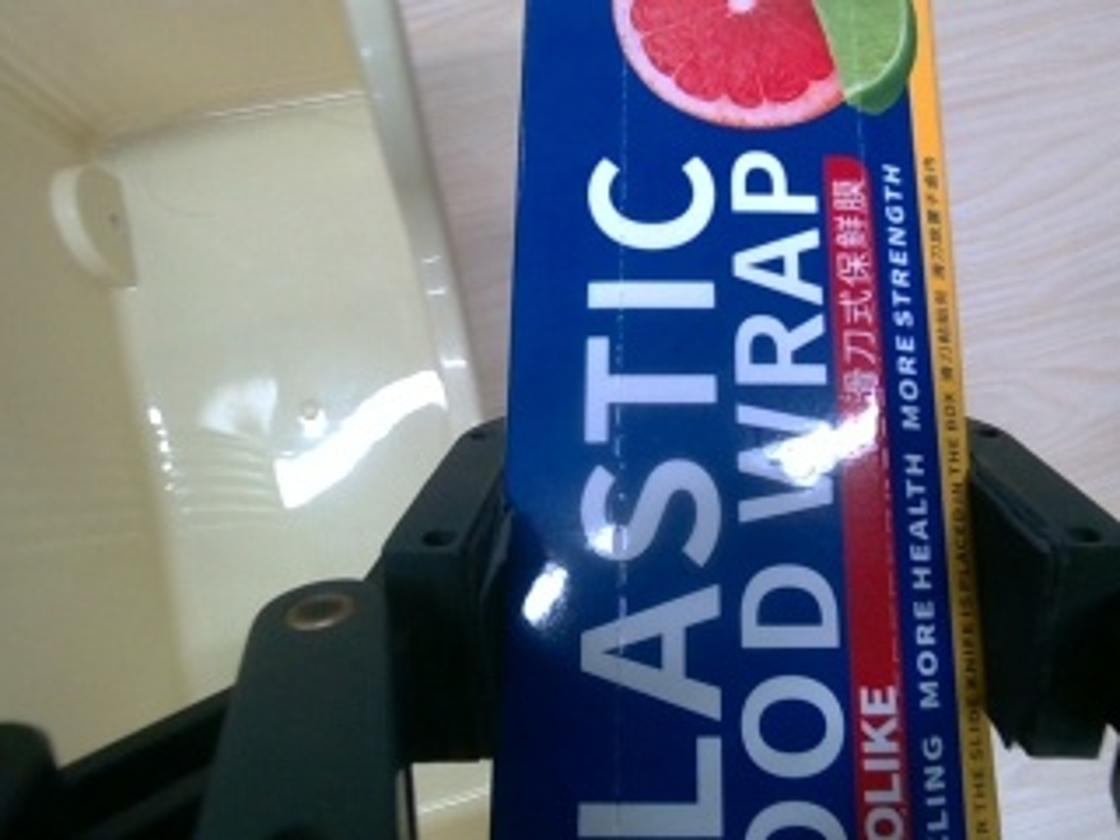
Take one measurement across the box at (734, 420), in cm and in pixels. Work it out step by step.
Actual size ≈ 5.1 cm
Edge pixels: (509, 420), (967, 420)
Size in pixels = 967 − 509 = 458 px
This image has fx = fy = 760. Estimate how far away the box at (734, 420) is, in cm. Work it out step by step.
Distance = focal length × actual size / size in pixels = 760 × 5.1 / 458 = 8.5 cm
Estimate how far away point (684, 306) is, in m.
0.086
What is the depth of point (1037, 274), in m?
0.391
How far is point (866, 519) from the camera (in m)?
0.082
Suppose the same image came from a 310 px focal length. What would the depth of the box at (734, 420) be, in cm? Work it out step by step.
Distance = focal length × actual size / size in pixels = 310 × 5.1 / 458 = 3.5 cm
